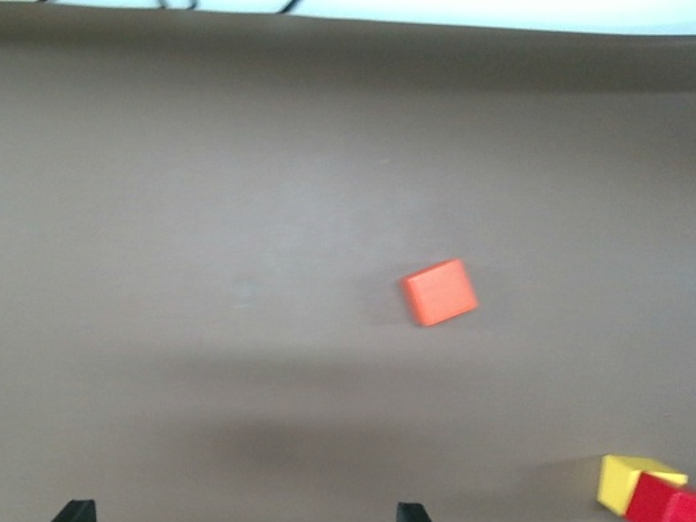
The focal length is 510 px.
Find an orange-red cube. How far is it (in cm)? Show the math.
Position in the image: (440, 292)
Endpoints: (410, 304), (470, 281)
Apparent size = √((470 - 410)² + (304 - 281)²) = 64 px
Physical size ≈ 5.9 cm
Depth = focal length · physical size / apparent size = 510 · 5.9 / 64 = 47.0 cm
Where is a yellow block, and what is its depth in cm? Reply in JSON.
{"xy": [621, 470], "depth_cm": 49.8}
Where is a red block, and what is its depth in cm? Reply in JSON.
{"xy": [662, 509], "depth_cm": 43.9}
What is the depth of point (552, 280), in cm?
51.6
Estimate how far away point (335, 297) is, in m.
0.529
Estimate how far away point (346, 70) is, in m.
0.512
